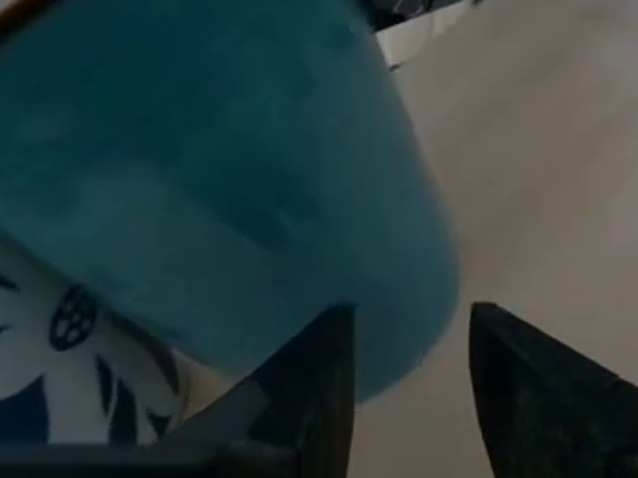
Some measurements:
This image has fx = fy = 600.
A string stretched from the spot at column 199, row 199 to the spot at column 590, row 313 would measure 96 millimeters.
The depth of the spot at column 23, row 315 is 141 millimeters.
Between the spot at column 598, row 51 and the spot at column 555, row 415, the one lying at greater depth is the spot at column 598, row 51.
